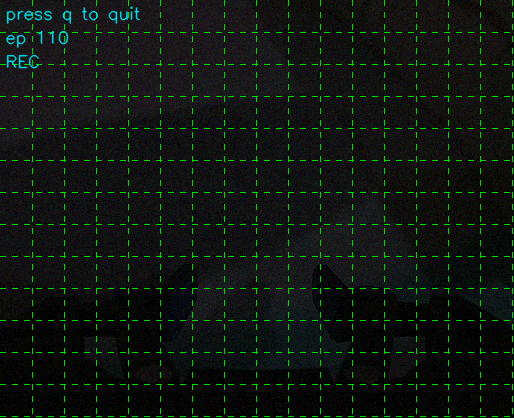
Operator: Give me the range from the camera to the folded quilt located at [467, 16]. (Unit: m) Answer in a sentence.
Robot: It's roughly 0.192 metres from the lens.
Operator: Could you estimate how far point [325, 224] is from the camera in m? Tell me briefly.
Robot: 0.208 metres from the camera.
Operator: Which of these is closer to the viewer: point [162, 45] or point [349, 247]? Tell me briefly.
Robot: Closer: point [349, 247]
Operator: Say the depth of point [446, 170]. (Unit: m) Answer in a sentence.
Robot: That's 0.238 metres.
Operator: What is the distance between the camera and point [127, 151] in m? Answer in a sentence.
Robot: Point [127, 151] sits about 0.223 metres away.
